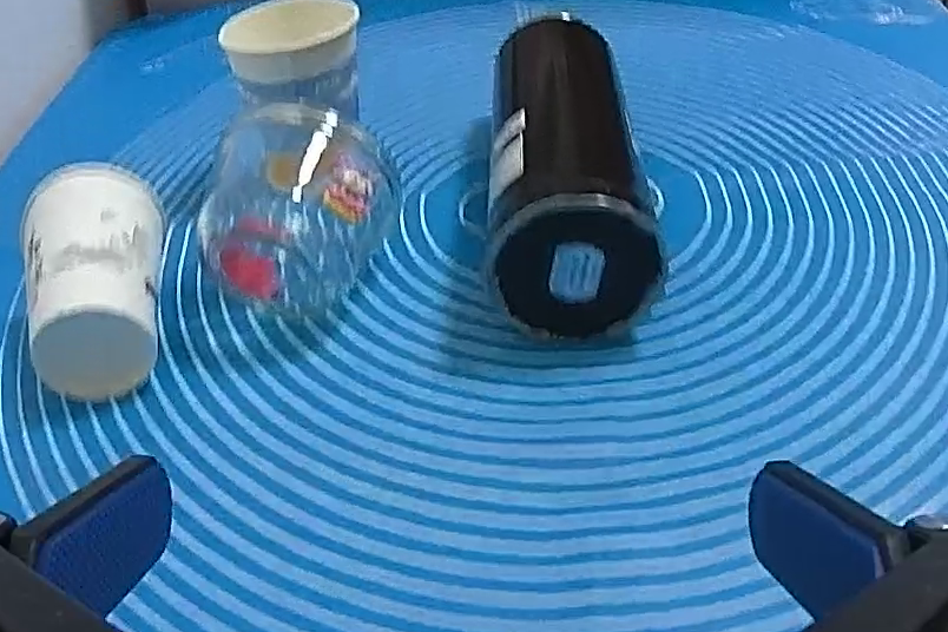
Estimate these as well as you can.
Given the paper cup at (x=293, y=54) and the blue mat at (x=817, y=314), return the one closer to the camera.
the blue mat
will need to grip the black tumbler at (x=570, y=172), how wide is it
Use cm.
6.1 centimeters
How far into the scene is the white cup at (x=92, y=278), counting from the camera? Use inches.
12.4 inches
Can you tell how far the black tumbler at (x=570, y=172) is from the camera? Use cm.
32.6 centimeters
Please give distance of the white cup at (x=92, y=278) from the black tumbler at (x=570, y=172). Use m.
0.186 meters
